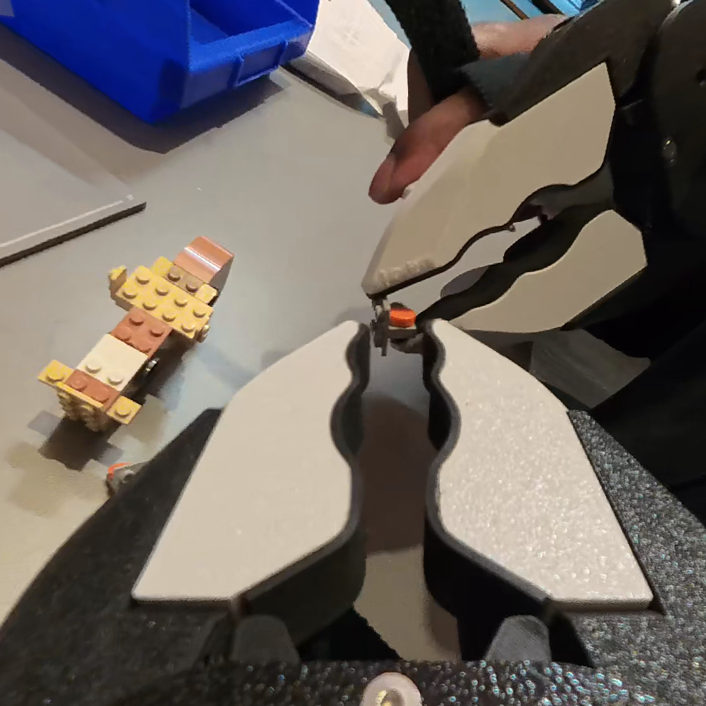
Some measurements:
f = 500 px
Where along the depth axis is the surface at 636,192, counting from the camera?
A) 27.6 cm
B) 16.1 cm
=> B
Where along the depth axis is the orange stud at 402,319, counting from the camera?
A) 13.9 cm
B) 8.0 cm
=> A
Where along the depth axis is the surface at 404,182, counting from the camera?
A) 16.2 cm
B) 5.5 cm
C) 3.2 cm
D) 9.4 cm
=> A
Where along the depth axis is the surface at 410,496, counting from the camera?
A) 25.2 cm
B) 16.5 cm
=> A
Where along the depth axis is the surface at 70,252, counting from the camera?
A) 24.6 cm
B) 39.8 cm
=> A
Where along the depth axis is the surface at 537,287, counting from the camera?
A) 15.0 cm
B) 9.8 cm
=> A
